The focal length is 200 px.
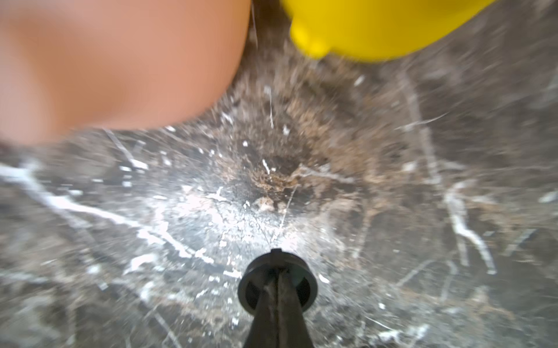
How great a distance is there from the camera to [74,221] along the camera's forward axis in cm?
14.6

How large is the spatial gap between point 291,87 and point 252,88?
25 mm

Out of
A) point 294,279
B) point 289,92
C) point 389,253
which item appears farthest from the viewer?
point 389,253

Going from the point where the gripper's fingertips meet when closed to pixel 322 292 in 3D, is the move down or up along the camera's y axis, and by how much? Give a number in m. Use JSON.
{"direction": "down", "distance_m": 0.042}

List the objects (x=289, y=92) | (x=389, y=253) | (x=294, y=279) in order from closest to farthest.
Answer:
(x=294, y=279), (x=289, y=92), (x=389, y=253)

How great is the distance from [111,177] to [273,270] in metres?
0.13

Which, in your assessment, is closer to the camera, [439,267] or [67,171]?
[67,171]

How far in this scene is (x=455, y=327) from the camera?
0.564 ft

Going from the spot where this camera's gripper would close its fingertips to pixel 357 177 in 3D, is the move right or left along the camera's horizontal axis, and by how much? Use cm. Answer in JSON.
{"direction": "right", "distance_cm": 5.7}

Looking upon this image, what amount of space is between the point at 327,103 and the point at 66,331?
0.27 m

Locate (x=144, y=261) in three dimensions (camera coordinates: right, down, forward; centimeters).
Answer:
(-10.5, 6.5, 15.3)

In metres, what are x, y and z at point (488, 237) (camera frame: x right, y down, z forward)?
(0.167, 0.048, 0.155)

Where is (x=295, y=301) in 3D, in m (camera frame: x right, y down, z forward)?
(0.006, 0.045, 0.074)

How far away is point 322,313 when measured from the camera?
16.6cm

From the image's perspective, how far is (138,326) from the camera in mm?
166

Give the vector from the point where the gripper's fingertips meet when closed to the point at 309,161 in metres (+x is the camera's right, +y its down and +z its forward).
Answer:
(0.022, -0.058, 0.045)

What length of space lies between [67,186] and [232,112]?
13.0 cm

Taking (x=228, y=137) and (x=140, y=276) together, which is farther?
(x=140, y=276)

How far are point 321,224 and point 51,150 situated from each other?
0.20 meters

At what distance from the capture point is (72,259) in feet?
0.50

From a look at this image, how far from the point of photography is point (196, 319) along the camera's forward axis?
0.542ft

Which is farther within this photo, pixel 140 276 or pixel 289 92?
pixel 140 276

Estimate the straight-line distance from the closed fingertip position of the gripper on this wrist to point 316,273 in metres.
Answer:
0.07

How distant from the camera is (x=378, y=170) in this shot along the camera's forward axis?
142 mm

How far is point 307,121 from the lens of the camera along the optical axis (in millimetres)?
134

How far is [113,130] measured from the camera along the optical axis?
0.13 m

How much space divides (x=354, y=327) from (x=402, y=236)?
0.284 ft
